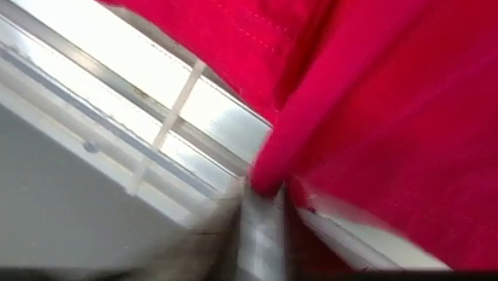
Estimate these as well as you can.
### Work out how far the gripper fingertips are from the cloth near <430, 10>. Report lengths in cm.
7.2 cm

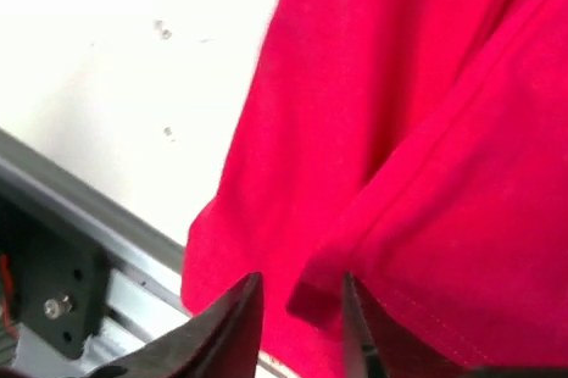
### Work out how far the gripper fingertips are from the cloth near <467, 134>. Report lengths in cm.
6.7 cm

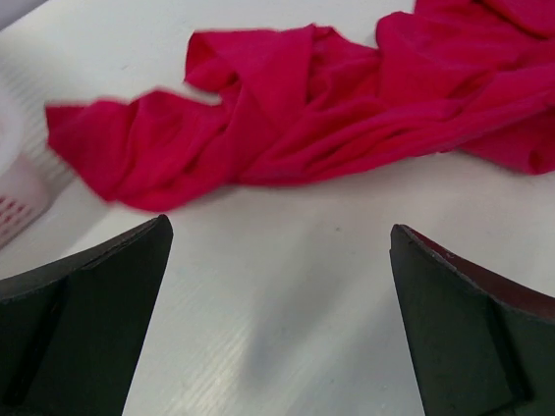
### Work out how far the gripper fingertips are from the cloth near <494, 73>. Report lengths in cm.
28.7 cm

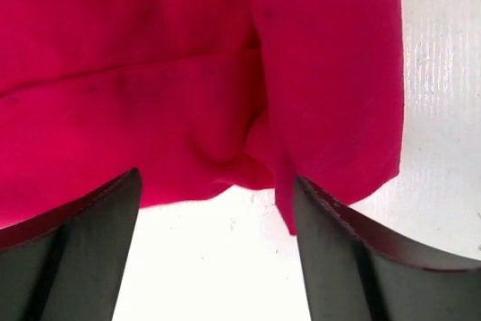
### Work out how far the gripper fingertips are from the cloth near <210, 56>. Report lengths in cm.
6.7 cm

